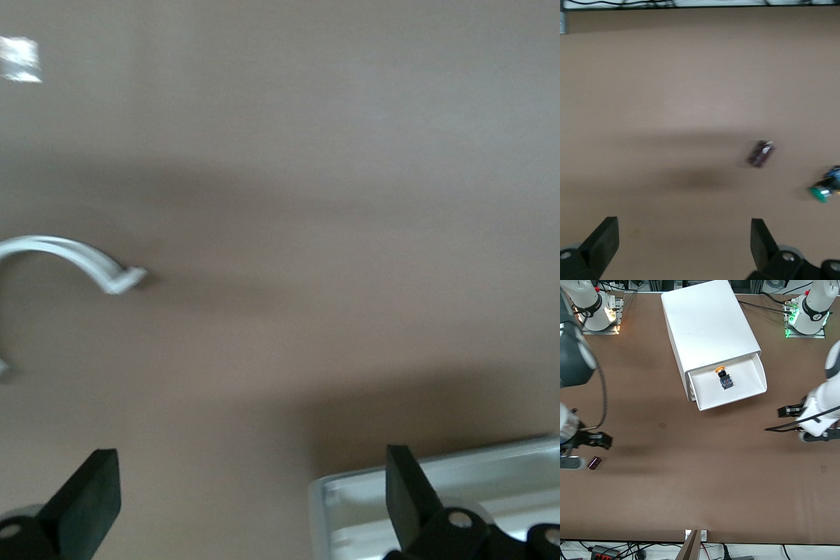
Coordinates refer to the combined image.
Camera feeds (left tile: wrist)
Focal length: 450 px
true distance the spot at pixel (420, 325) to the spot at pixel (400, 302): 3.1 centimeters
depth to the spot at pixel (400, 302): 42.9 centimeters
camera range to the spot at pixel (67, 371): 44.1 centimeters
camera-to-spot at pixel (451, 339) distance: 44.1 centimeters
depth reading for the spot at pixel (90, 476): 12.9 centimeters
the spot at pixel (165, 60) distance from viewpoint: 36.2 centimeters
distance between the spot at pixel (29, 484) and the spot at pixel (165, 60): 44.8 centimeters
